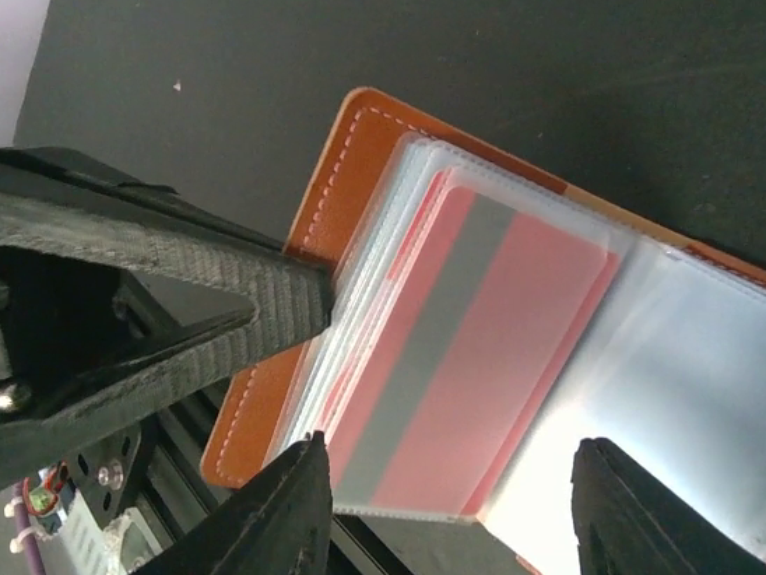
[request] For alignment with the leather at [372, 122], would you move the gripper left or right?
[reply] left
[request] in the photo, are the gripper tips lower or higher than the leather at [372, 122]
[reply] lower
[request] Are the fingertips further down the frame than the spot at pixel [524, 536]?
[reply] no
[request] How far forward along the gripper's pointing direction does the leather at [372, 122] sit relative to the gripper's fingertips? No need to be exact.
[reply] 0.05 meters
